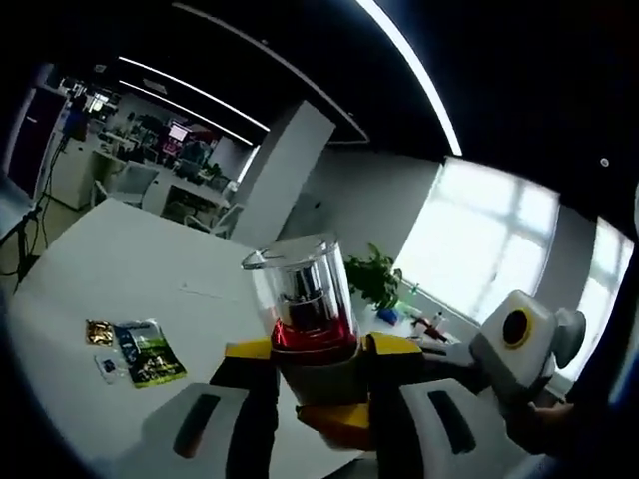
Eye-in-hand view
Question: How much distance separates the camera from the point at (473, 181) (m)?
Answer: 2.13 m.

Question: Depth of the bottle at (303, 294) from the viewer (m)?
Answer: 0.08 m.

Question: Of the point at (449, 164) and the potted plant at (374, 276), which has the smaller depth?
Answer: The potted plant at (374, 276).

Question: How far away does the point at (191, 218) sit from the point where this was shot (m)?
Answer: 1.71 m.

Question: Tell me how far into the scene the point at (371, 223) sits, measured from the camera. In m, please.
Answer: 3.01 m.

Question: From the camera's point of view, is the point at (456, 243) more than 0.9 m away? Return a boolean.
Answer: True

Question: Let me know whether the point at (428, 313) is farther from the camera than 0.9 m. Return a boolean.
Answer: True

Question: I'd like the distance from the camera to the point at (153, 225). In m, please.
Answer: 0.74 m.

